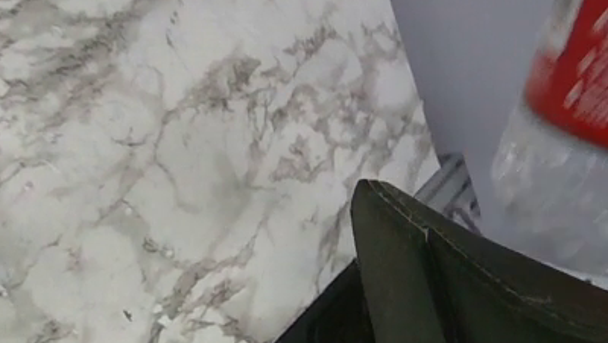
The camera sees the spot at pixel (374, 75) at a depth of 0.735 m.
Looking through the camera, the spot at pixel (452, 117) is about 0.867 m away.
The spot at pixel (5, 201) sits 0.345 m from the camera.
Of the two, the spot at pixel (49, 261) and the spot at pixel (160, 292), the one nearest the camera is the spot at pixel (49, 261).
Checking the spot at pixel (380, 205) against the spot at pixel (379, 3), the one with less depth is the spot at pixel (380, 205).
